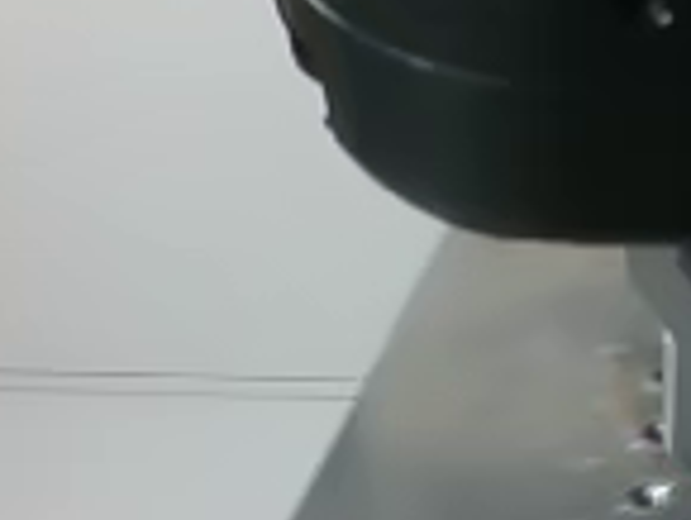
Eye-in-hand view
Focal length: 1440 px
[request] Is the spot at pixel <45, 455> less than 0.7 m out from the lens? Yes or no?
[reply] No
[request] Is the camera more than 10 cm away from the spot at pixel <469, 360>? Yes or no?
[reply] Yes
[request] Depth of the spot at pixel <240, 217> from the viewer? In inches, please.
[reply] Maybe 57.7 in.
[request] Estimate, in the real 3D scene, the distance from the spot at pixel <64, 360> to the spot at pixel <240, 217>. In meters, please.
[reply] Just about 0.284 m.
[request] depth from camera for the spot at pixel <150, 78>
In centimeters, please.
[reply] Estimated at 141.5 cm.
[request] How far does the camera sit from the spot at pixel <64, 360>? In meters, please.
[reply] I'd estimate 1.614 m.
